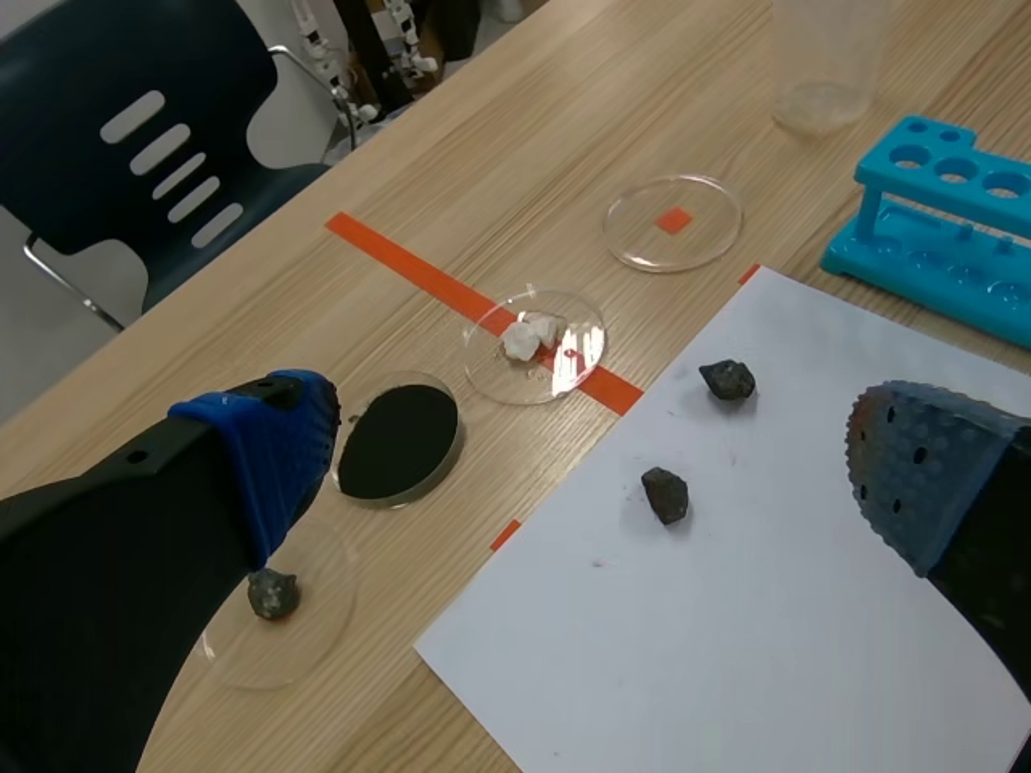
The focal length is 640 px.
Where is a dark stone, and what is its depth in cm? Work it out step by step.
Location: (273, 593)
Edge pixels: (248, 595), (300, 595)
Apparent size = 300 - 248 = 52 px
True size ≈ 2.6 cm
Distance = focal length · true size / apparent size = 640 · 2.6 / 52 = 32.0 cm
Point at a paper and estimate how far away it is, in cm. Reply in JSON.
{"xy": [757, 643], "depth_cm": 27.4}
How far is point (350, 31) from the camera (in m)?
1.824
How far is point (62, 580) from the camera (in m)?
0.064
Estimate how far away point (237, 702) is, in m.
0.316
